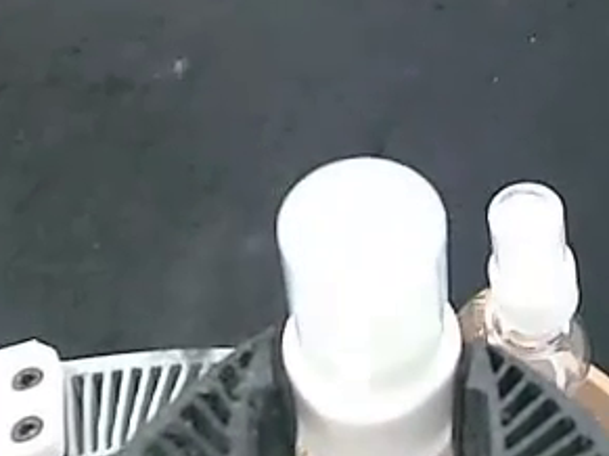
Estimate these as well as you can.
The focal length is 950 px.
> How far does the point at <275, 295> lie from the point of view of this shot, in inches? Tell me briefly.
14.4 in or so.
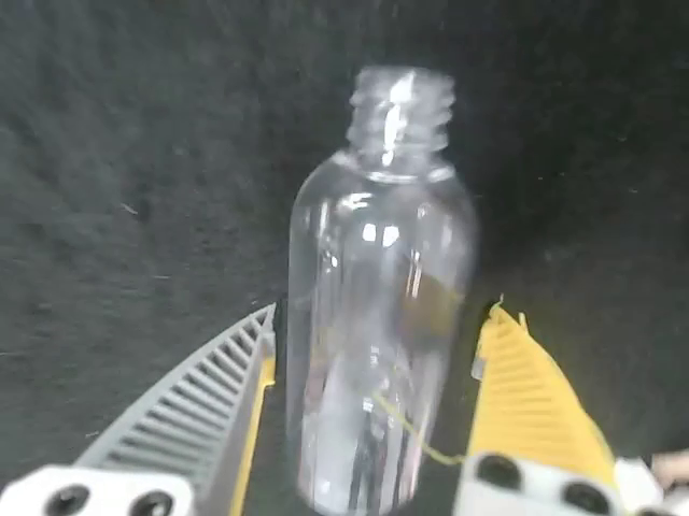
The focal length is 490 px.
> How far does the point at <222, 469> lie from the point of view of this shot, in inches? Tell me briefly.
3.3 in or so.
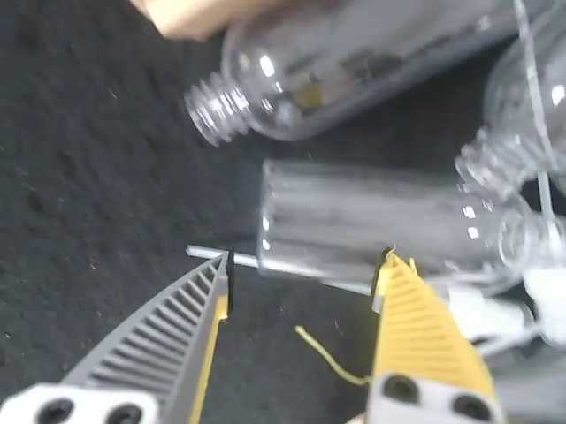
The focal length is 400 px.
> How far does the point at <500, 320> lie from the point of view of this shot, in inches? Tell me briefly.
6.8 in or so.
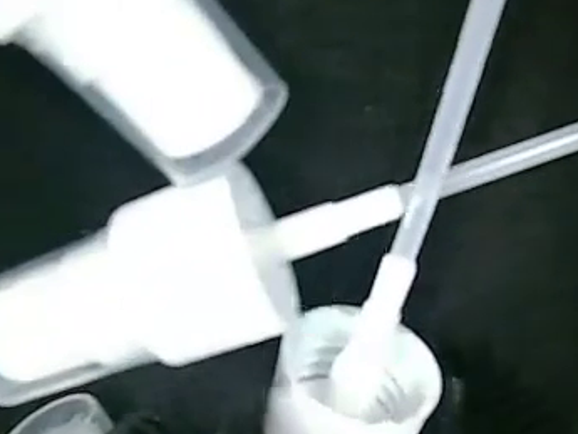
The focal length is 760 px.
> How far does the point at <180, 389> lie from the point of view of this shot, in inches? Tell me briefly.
4.9 in or so.
